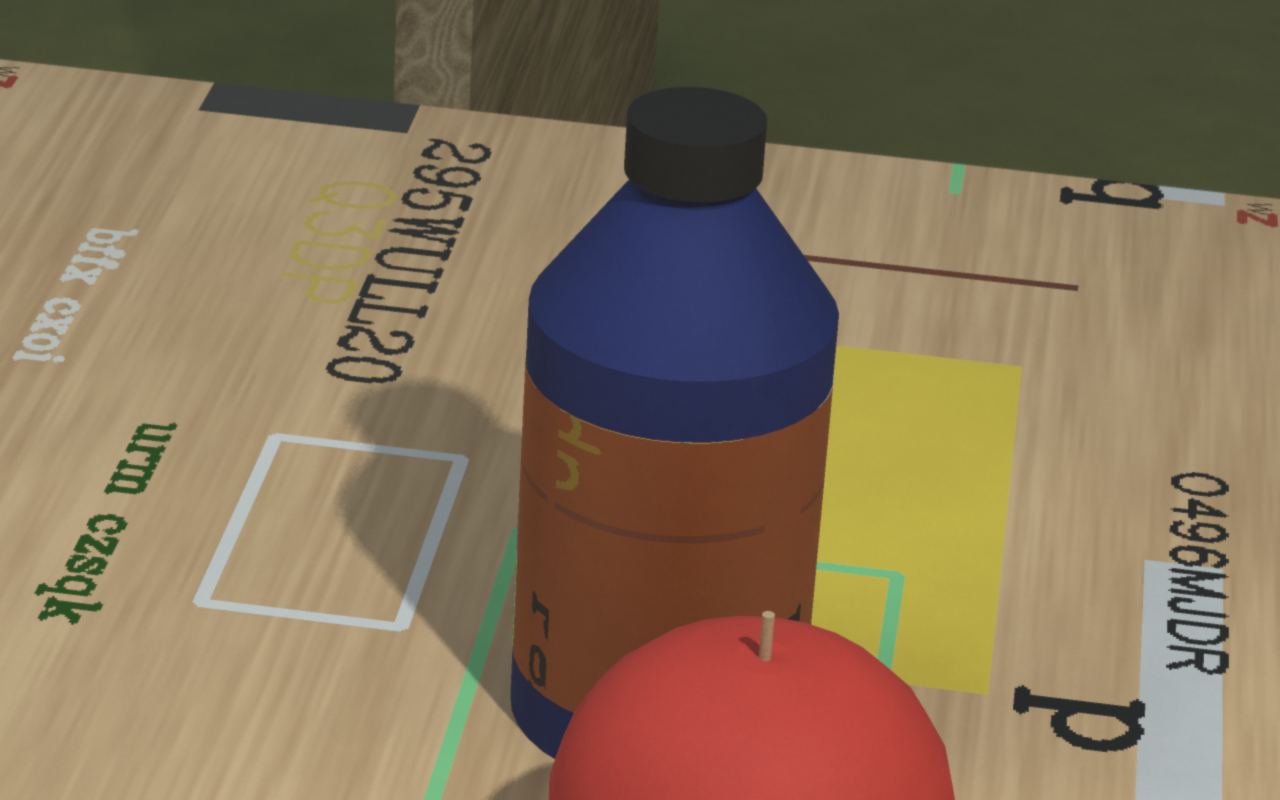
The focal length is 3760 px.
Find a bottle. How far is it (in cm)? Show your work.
Position in the image: (668, 411)
Edges: (523, 417), (828, 433)
Apparent size = √((828 - 523)² + (433 - 417)²) = 305 px
Actual size ≈ 6.7 cm
Distance from the camera = focal length · actual size / apparent size = 3760 · 6.7 / 305 = 82.6 cm
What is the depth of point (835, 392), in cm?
101.0
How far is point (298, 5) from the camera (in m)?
2.739
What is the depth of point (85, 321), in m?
1.021
